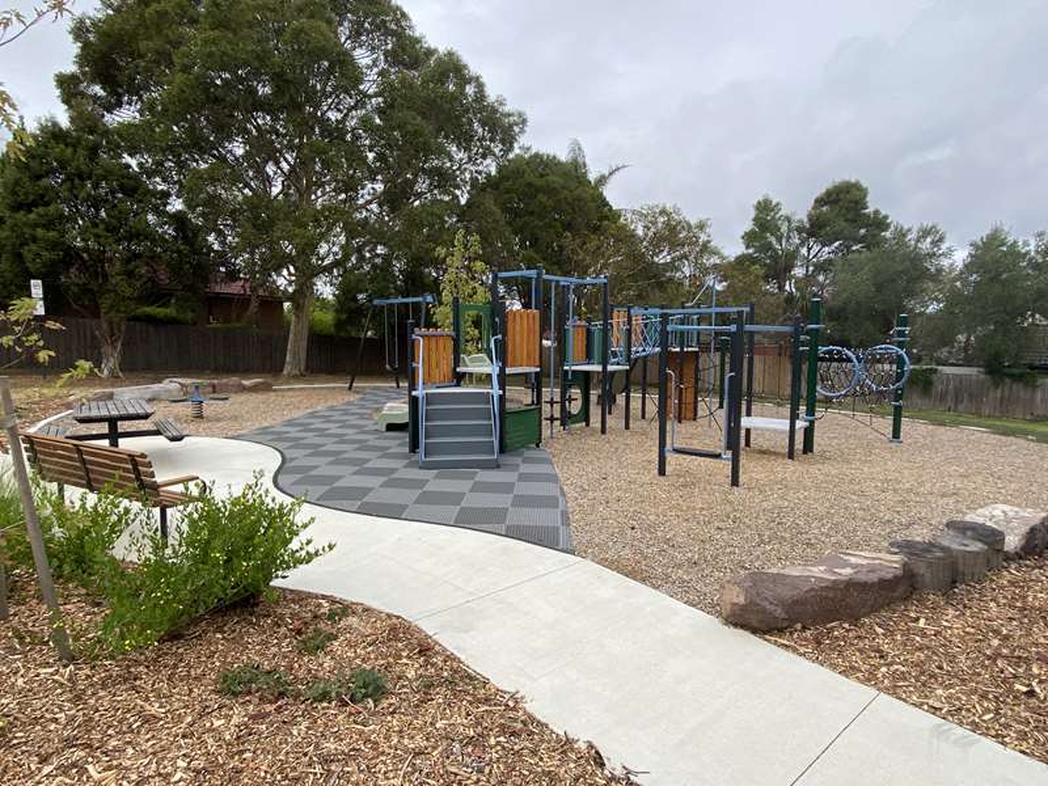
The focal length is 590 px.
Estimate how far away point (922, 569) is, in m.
3.29
